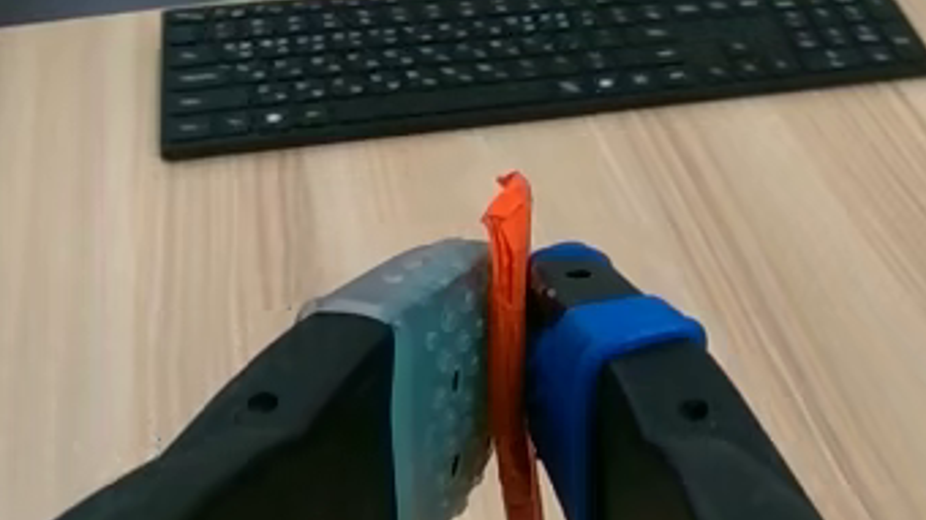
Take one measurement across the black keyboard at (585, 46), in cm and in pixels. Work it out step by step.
Physical size ≈ 41.2 cm
Edges: (161, 85), (904, 17)
Apparent size = sqrt((904 - 161)^2 + (85 - 17)^2) = 746 px
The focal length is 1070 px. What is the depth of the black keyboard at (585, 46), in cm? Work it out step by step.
Depth = focal length * physical size / apparent size = 1070 * 41.2 / 746 = 59.1 cm
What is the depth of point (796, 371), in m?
0.45
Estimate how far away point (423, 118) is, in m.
0.54
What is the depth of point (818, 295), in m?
0.48
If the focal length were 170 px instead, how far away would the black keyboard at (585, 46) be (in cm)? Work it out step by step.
Depth = focal length * physical size / apparent size = 170 * 41.2 / 746 = 9.4 cm
